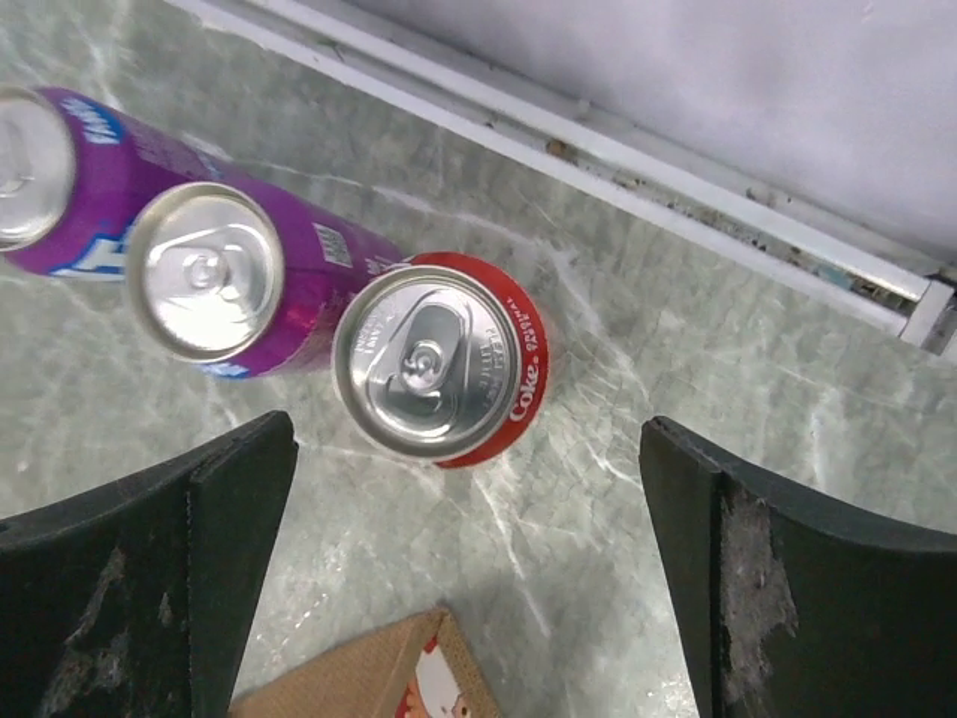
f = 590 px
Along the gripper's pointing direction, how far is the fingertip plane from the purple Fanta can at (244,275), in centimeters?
The purple Fanta can at (244,275) is 4.6cm ahead.
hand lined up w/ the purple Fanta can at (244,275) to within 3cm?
no
